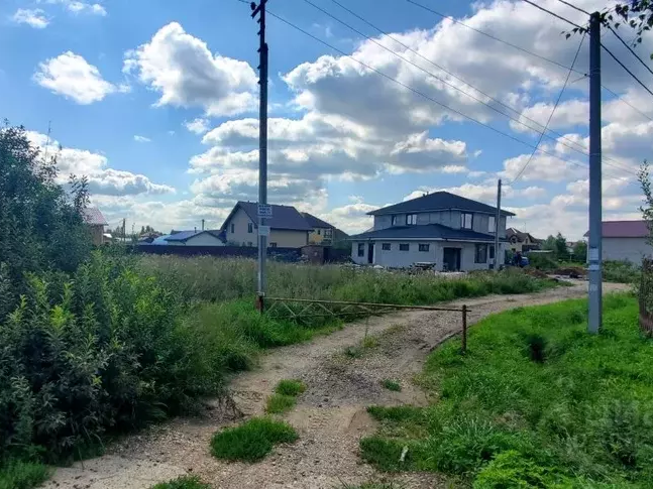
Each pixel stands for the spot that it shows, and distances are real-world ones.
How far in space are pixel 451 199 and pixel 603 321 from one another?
97.7ft

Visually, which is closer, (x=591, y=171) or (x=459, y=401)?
(x=459, y=401)

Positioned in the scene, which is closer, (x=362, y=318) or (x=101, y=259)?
(x=101, y=259)

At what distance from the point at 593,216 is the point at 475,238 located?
28.6 meters

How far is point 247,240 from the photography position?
5024 cm

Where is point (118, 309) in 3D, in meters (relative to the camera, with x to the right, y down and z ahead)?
(-2.26, 0.70, 5.14)

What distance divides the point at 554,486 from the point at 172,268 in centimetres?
893

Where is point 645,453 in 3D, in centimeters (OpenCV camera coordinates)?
(248, 163, 401)

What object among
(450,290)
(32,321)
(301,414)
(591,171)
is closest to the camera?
(32,321)

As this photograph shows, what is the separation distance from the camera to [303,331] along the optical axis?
10131mm

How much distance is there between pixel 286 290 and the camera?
12.7 m

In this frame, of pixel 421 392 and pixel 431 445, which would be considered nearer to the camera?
pixel 431 445

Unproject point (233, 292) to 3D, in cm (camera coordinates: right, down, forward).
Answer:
(-248, 128, 1277)

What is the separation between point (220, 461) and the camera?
434 centimetres

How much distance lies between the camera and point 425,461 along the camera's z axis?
172 inches

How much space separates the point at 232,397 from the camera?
6146 mm

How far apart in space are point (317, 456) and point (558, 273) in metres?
35.6

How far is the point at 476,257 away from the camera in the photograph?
39.2 metres

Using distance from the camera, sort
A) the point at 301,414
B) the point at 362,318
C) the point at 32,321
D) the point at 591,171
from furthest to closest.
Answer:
1. the point at 362,318
2. the point at 591,171
3. the point at 301,414
4. the point at 32,321

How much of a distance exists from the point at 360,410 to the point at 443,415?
989 millimetres

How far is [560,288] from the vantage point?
80.6 feet

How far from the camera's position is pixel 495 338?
10338 millimetres

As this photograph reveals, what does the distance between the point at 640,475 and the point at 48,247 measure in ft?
20.8
